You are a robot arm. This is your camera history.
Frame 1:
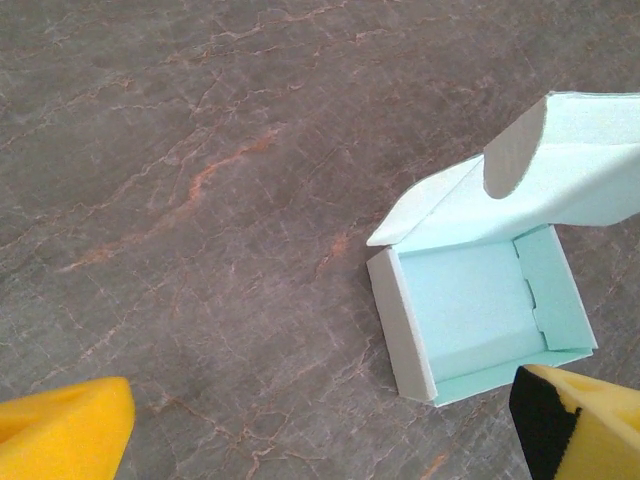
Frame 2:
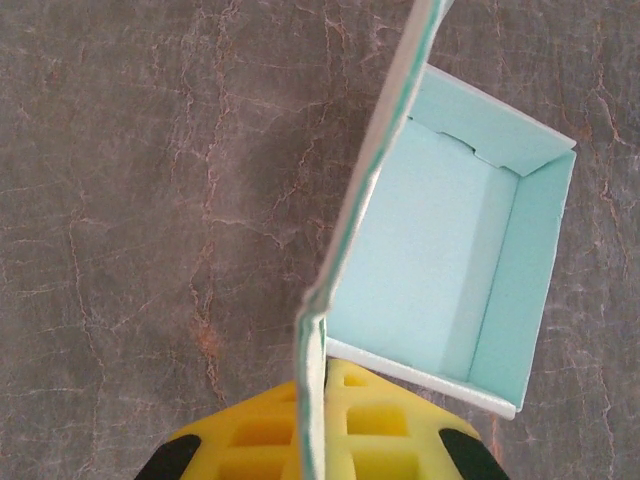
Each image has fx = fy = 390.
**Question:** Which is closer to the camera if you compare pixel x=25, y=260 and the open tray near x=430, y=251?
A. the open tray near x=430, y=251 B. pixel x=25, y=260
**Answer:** B. pixel x=25, y=260

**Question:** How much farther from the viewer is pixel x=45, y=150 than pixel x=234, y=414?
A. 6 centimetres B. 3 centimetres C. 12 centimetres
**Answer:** C. 12 centimetres

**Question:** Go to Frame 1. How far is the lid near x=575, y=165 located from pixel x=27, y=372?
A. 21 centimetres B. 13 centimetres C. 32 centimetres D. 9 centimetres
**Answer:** C. 32 centimetres

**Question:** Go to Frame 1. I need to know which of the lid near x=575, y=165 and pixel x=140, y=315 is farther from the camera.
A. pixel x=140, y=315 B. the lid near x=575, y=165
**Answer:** A. pixel x=140, y=315

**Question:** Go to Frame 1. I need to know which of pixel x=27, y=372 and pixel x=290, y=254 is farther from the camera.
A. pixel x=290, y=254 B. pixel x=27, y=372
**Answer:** A. pixel x=290, y=254

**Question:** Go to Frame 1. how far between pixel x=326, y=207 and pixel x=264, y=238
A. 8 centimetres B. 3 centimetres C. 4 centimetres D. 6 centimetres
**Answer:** D. 6 centimetres

